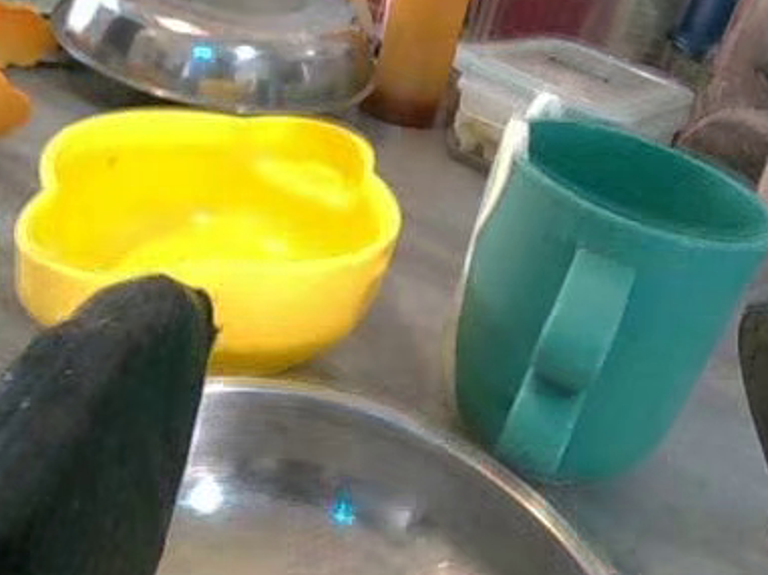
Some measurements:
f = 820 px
**Question:** Taking the teal mug as the fixed target, in which direction, right or left, must the bowl seen at 270,214 travel within the frame?
1. right
2. left
**Answer:** 1

**Question:** With an aperture of 10 centimetres, is the gripper wide enough for the teal mug?
1. Yes
2. No
**Answer:** 1

